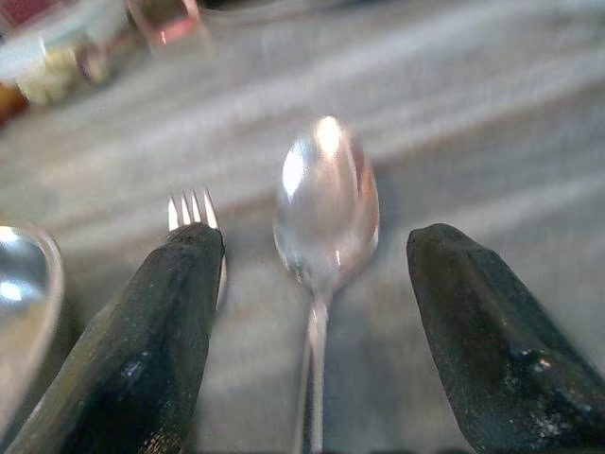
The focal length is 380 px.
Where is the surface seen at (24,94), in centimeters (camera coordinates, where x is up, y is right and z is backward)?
(13.0, -28.7, -39.3)

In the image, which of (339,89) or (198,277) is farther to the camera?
(339,89)

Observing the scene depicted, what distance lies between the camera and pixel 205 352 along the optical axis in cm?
9.3

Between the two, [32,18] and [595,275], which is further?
[32,18]

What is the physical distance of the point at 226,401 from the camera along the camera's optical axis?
4.16 inches

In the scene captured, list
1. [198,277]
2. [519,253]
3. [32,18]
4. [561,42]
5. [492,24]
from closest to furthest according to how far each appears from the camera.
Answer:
[198,277] < [519,253] < [561,42] < [492,24] < [32,18]

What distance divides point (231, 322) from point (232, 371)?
1.7 centimetres

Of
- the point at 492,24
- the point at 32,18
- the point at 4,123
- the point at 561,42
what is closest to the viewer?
the point at 561,42

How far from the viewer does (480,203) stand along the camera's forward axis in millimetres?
126

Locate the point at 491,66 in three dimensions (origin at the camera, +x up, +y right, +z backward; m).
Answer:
(0.072, 0.089, -0.179)

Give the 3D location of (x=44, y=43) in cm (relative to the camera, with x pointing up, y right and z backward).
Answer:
(15.1, -21.9, -32.5)

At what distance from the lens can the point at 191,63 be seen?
0.333 meters

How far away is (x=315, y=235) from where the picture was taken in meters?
0.127

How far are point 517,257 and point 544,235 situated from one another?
0.012 meters

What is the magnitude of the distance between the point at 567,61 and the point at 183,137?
20.0 centimetres

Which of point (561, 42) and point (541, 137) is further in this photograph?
point (561, 42)

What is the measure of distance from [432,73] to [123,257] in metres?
0.172

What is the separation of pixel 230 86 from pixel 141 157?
3.17 inches

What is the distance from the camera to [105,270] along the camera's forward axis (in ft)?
0.532

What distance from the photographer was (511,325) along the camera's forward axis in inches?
2.36

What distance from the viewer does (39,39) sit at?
328 millimetres

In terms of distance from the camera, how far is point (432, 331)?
0.090 metres

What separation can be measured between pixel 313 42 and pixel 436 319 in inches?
9.57
